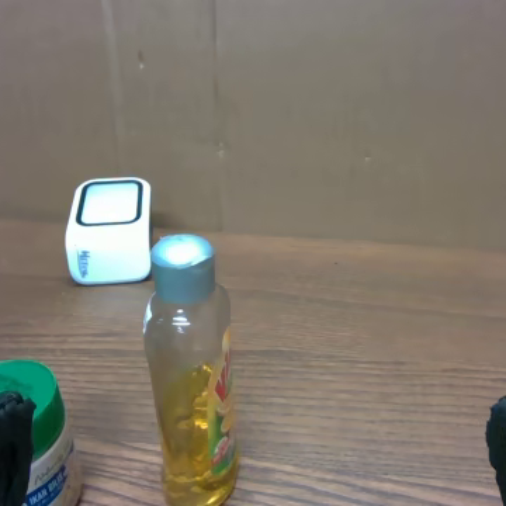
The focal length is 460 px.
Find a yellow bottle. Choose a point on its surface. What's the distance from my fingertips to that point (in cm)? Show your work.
Where the fingertips would meet: at (270, 418), depth: about 9.5 cm
Yellow bottle: at (189, 311), depth: about 22.5 cm
Forward = object depth - fingertip depth = 22.5 - 9.5 = 13.0 cm
Right of the fingertips: about -4.0 cm
Down from the fingertips: about -0.5 cm
Straight-line distance = sqrt(forward^2 + right^2 + down^2) = sqrt(13.0^2 + (-4.0)^2 + (-0.5)^2) = 13.6 cm
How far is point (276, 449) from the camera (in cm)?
31.3
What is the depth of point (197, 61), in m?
0.569
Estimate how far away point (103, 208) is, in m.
0.524
